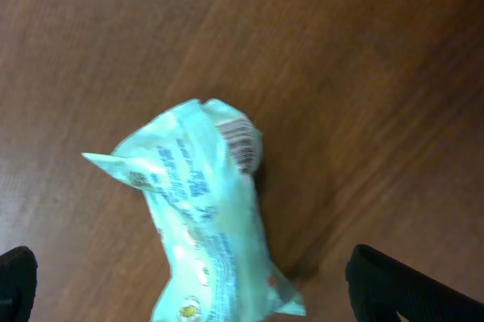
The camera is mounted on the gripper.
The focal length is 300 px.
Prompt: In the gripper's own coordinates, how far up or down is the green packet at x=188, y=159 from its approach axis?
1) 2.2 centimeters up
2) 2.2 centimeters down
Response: 1

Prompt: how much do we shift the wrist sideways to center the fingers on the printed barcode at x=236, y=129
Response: 1.5 centimeters right

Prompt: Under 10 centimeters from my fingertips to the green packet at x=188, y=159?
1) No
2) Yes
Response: 2

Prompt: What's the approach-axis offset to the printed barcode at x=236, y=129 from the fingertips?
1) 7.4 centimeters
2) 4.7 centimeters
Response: 2

